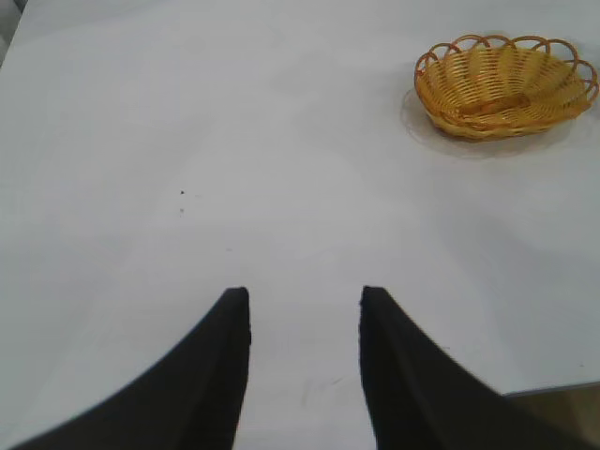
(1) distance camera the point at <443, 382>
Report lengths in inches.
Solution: 3.1 in.
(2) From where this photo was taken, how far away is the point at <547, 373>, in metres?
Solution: 0.329 m.
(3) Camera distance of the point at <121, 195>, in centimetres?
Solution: 41.5 cm.
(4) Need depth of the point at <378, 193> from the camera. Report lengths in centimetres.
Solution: 41.7 cm.
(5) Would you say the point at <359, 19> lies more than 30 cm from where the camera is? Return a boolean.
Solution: True
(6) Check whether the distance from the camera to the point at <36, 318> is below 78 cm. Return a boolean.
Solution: True
